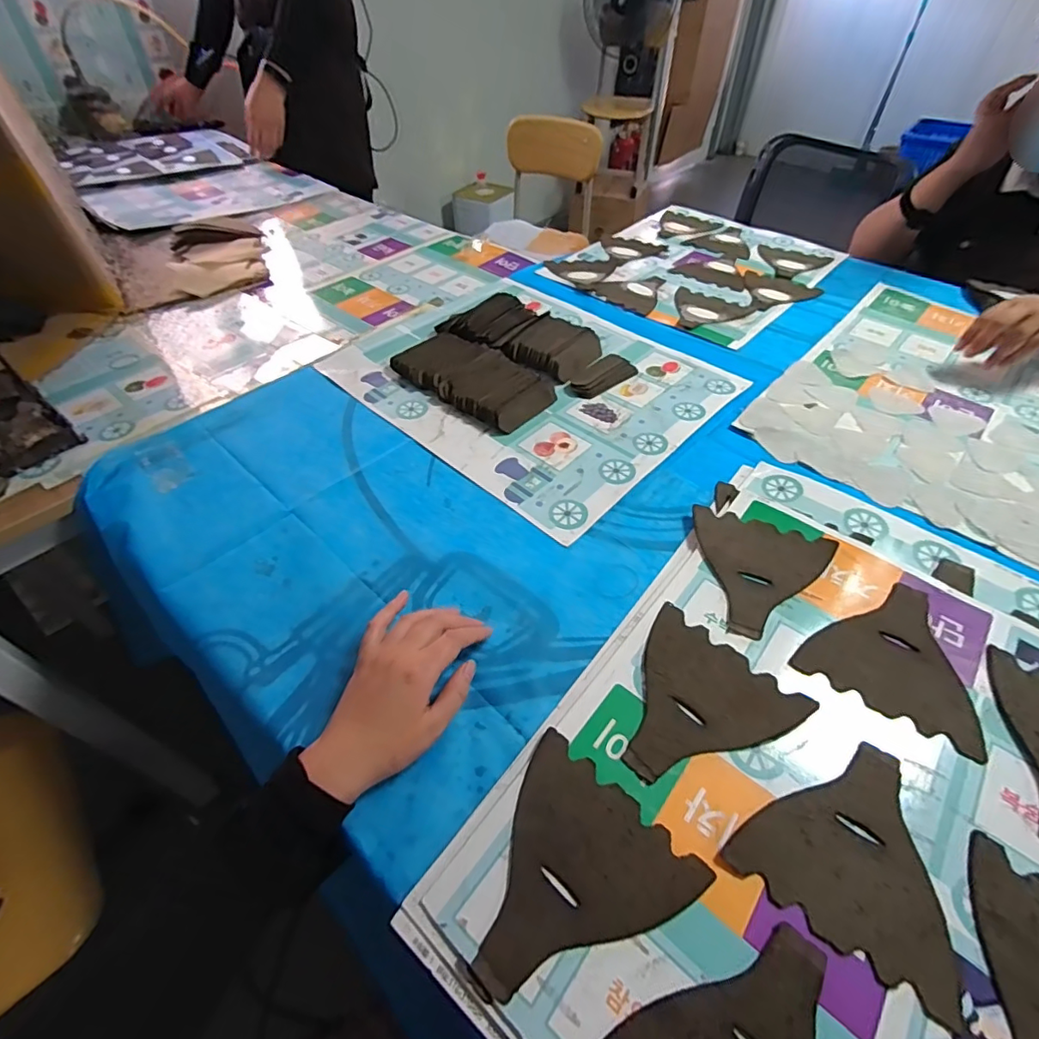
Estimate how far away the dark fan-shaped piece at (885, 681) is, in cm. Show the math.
Edges: (791, 658), (986, 761)
Real span ≈ 18.2 cm
Apparent span = sqrt((986 - 791)^2 + (761 - 658)^2) = 221 px
Focal length ≈ 520 px
Distance from the camera = focal length * real span / apparent span = 520 * 18.2 / 221 = 42.8 cm
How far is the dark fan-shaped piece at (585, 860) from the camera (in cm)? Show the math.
Edges: (635, 801), (474, 981)
Real span ≈ 15.1 cm
Apparent span = sqrt((635 - 474)^2 + (981 - 801)^2) = 241 px
Distance from the camera = focal length * real span / apparent span = 520 * 15.1 / 241 = 32.6 cm
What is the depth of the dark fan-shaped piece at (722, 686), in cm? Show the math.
Edges: (655, 619), (805, 721)
Real span ≈ 13.9 cm
Apparent span = sqrt((805 - 655)^2 + (721 - 619)^2) = 181 px
Distance from the camera = focal length * real span / apparent span = 520 * 13.9 / 181 = 39.9 cm
